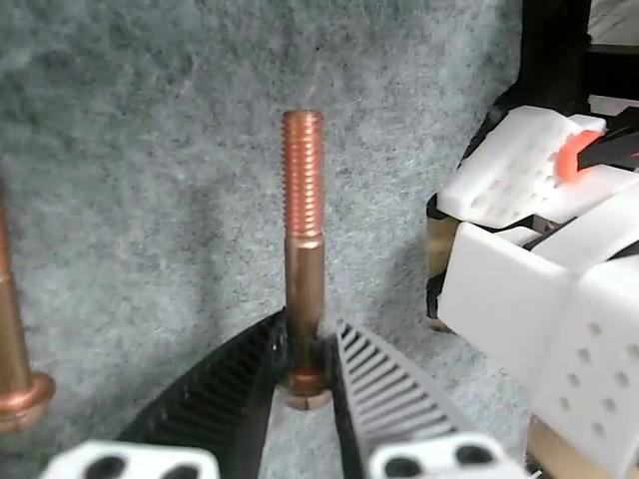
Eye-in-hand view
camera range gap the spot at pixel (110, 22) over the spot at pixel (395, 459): 4.2 centimetres
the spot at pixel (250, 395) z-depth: 9.4 centimetres
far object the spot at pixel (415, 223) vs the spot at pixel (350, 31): the spot at pixel (415, 223)
